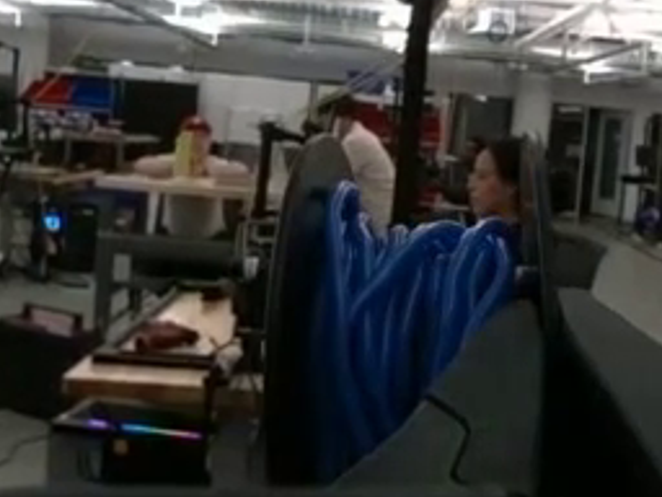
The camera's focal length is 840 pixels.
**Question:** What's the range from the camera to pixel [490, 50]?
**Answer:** 5.77 metres from the camera.

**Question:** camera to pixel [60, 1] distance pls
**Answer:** It's roughly 6.13 metres from the lens.

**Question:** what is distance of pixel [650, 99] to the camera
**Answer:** Roughly 5.52 metres.

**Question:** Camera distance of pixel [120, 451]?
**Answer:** Its depth is about 2.34 metres.

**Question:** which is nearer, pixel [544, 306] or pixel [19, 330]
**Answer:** Pixel [544, 306] is nearer.

